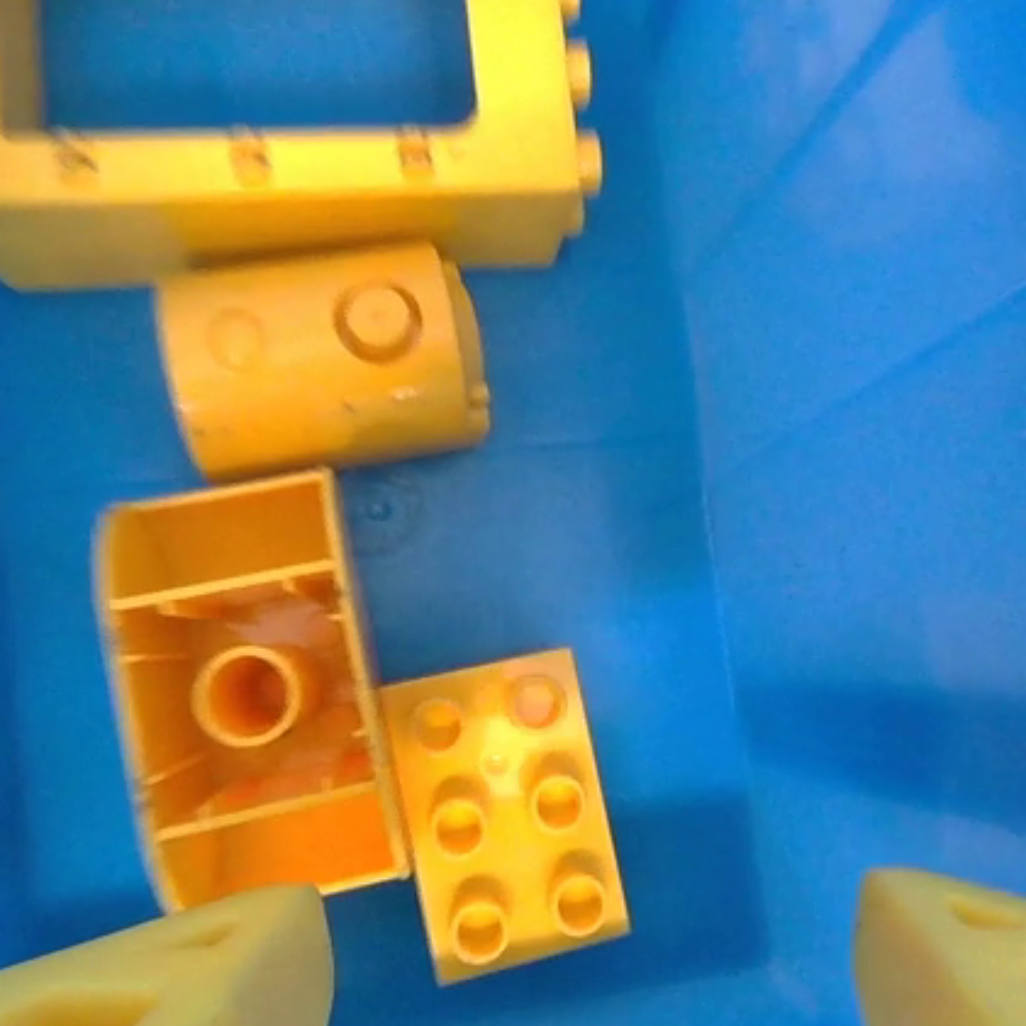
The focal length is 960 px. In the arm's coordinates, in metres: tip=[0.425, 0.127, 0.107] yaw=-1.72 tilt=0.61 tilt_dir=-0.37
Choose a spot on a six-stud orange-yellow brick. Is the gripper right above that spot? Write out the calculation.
Six-stud orange-yellow brick: at (505, 817)
Going straight down, the gripper lands at: (536, 842)
Offset right in the picture ≈ -0.006 m
Offset up in the picture ≈ 0.004 m
Picture right, in the arm's axes = (cos(yaw), sin(yaw)) = (cos(-1.72), sin(-1.72)) = (-0.149, -0.989)
Picture up, in the arm's axes = (-sin(yaw), cos(yaw)) = (0.989, -0.149)
Move = offset right * picture right + offset up * picture up = -0.006 * (-0.149, -0.989) + 0.004 * (0.989, -0.149) = (0.005, 0.005) m
Goal = tip + move = (0.425, 0.127) + (0.005, 0.005) = (0.430, 0.132) m
Distance to move = sqrt(0.005^2 + 0.005^2) = 0.007 m
Lined up (within 0.02 m)? 0.007 < 0.02, so yes
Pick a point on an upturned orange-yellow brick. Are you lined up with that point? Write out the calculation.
Upturned orange-yellow brick: at (249, 695)
Going straight down, the gripper lands at: (536, 842)
Offset right in the picture ≈ -0.042 m
Offset up in the picture ≈ 0.023 m
Picture right, in the arm's axes = (cos(yaw), sin(yaw)) = (cos(-1.72), sin(-1.72)) = (-0.149, -0.989)
Picture up, in the arm's axes = (-sin(yaw), cos(yaw)) = (0.989, -0.149)
Move = offset right * picture right + offset up * picture up = -0.042 * (-0.149, -0.989) + 0.023 * (0.989, -0.149) = (0.029, 0.038) m
Goal = tip + move = (0.425, 0.127) + (0.029, 0.038) = (0.454, 0.165) m
Distance to move = sqrt(0.029^2 + 0.038^2) = 0.048 m
Lined up (within 0.02 m)? 0.048 >= 0.02, so no
